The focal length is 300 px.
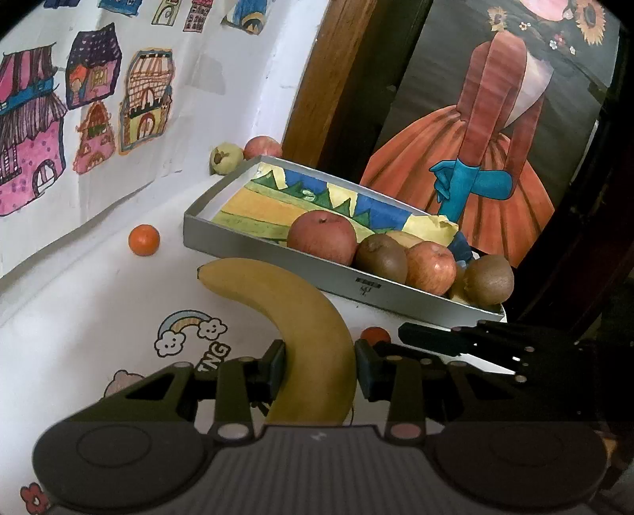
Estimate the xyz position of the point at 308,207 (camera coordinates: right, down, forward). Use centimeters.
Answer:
(-1.7, -10.0, 42.2)

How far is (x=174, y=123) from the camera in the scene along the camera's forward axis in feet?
0.910

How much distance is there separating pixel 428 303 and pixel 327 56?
455mm

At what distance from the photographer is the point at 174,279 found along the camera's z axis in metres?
0.234

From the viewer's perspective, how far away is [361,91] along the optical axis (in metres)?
0.627

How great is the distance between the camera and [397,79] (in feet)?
1.945

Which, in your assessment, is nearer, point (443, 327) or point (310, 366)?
point (310, 366)

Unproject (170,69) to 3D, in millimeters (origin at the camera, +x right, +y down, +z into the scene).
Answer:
(-155, -213, 219)

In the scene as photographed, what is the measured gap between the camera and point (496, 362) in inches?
7.15

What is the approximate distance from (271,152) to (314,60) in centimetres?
19.8

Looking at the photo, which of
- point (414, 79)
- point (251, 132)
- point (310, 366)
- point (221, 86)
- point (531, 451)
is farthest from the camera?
point (414, 79)

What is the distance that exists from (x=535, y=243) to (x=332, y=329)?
0.940 metres

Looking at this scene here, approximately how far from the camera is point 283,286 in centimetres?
16.5

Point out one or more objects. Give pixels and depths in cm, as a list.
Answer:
- yellow banana (313,317): 15.0 cm
- pale green fruit (225,157): 40.5 cm
- apple (261,147): 46.1 cm

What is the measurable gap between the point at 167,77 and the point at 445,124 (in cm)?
66.1

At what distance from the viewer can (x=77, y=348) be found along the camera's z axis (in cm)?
14.7

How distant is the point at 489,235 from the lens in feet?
2.576

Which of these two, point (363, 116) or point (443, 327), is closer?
point (443, 327)
